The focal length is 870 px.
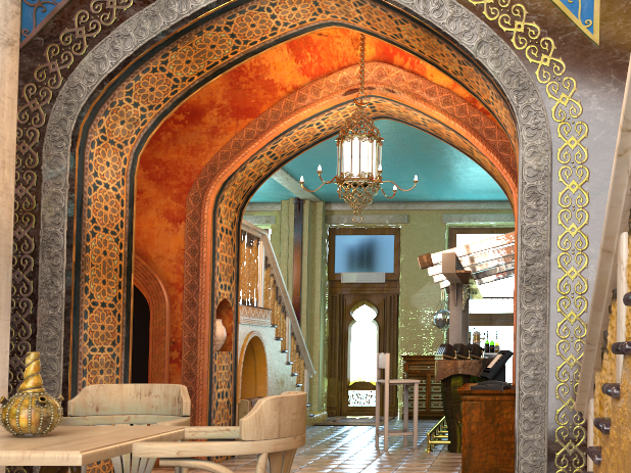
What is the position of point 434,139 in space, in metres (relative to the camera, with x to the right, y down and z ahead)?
(1.72, -1.42, 12.79)

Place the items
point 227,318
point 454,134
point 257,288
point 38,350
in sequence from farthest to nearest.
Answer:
point 257,288, point 227,318, point 454,134, point 38,350

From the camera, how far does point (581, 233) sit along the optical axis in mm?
6621

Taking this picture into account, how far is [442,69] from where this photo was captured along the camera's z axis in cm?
810

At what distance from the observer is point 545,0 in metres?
6.94

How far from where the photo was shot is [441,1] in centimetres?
702

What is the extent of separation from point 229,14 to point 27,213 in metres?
2.28

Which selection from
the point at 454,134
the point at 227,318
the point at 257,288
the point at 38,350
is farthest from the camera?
the point at 257,288

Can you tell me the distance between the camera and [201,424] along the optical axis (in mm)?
10322

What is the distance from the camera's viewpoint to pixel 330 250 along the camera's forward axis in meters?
18.4

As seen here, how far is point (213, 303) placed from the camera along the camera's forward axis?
10.7 m

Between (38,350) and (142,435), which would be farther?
(38,350)

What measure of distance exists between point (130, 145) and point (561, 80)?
156 inches

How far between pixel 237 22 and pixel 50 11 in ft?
4.81

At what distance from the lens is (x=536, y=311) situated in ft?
21.4

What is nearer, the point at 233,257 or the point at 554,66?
the point at 554,66

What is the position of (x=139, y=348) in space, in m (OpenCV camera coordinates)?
(-2.16, 1.44, 11.53)

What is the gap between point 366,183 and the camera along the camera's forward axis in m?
9.41

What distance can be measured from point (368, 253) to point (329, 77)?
823 cm

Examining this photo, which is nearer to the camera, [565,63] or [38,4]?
[565,63]

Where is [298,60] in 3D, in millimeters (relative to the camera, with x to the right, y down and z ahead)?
(-189, -2010, 10511)

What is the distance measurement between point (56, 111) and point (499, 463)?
4549 mm

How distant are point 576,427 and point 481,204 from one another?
11.5m
